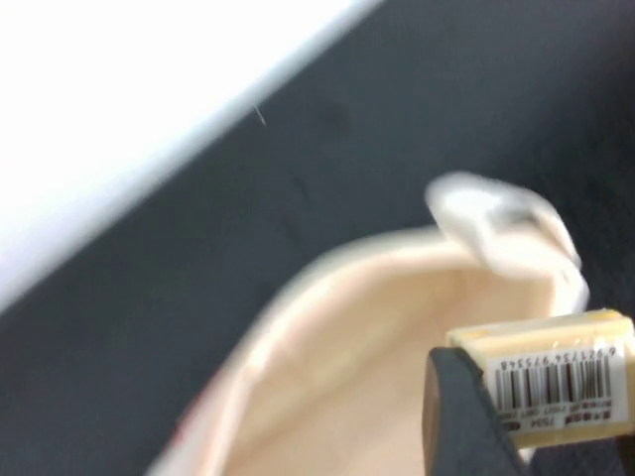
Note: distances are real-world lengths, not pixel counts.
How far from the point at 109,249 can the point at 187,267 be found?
47mm

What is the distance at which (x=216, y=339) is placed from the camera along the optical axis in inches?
13.10

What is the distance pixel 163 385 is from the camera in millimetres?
323

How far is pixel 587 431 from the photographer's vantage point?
104 millimetres

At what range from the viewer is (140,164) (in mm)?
372

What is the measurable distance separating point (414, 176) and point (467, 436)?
306 mm

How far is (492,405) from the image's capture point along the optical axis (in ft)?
0.293

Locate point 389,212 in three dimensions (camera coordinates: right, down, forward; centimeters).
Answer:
(4.6, -2.0, 36.5)

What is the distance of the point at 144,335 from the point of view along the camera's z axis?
1.091 ft

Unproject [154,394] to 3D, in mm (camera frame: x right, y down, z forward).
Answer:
(-85, 79, 321)

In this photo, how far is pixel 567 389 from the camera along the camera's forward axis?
0.104m

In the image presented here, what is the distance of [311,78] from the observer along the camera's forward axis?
40.1 centimetres

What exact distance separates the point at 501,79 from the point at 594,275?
144 mm

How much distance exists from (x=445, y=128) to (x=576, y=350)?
30.2 cm
